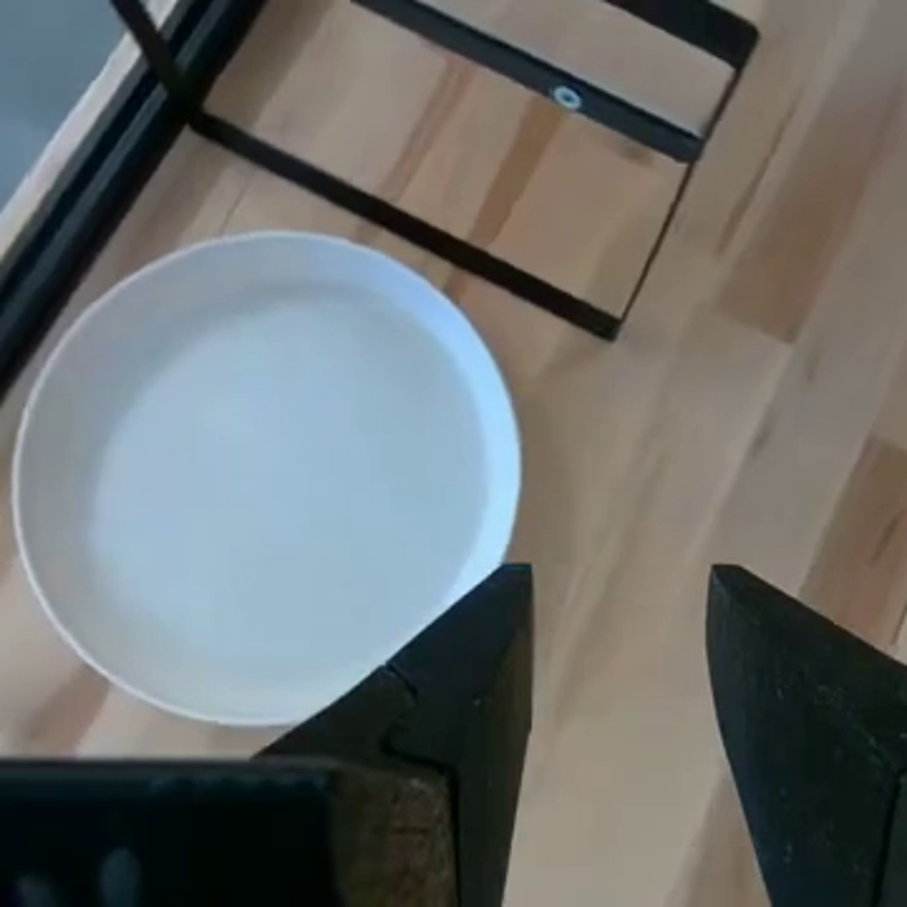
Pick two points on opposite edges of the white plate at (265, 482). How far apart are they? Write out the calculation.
Real size: about 18.9 cm
Edge pixels: (60, 633), (451, 303)
Size in pixels = sqrt((451 - 60)^2 + (633 - 303)^2) = 512 px
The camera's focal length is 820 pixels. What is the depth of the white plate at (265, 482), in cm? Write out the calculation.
Distance = focal length * real size / size in pixels = 820 * 18.9 / 512 = 30.3 cm
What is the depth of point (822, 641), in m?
0.081
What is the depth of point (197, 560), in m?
0.318
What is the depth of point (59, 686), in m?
0.307
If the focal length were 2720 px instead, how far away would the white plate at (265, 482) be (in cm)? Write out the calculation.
Distance = focal length * real size / size in pixels = 2720 * 18.9 / 512 = 100.4 cm
